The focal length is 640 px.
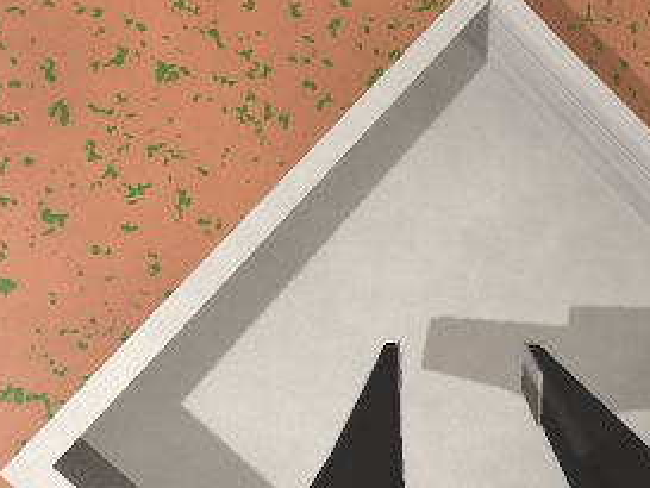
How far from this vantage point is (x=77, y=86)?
18.7cm

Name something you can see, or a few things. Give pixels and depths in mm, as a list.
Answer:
- tray (458, 274): 203 mm

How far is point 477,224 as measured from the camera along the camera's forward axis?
20.4 cm

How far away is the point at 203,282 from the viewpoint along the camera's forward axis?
0.16 meters

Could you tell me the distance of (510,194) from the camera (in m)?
0.21
